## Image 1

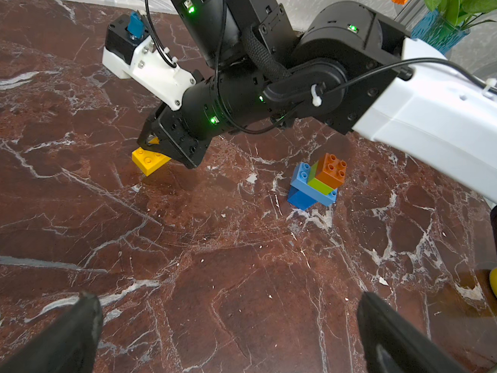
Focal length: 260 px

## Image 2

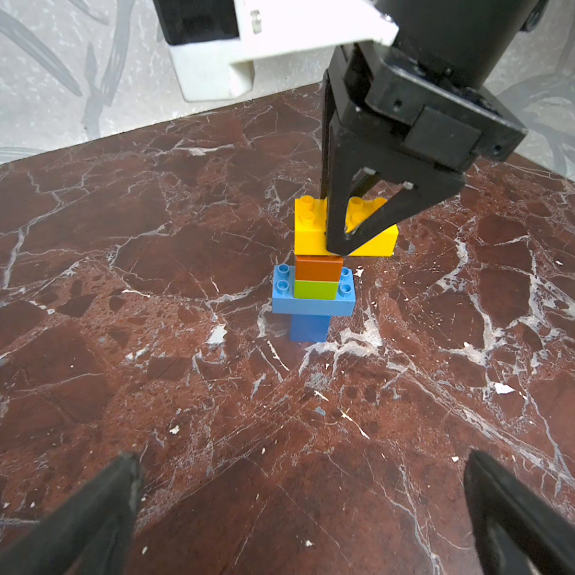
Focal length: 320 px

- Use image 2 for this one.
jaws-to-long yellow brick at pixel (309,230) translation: right 0 centimetres, up 3 centimetres, forward 13 centimetres
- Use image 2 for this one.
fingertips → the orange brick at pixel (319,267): 14 centimetres
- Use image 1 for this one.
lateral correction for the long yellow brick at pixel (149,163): left 11 centimetres
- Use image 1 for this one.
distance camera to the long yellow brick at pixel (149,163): 34 centimetres
